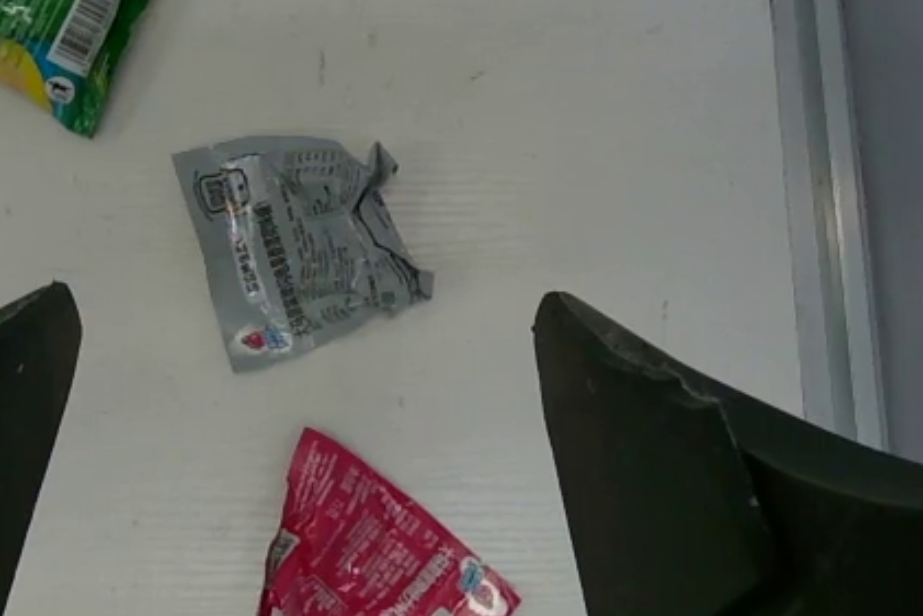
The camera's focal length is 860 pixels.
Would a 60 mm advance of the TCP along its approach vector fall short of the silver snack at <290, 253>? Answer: yes
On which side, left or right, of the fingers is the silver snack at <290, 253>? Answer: left
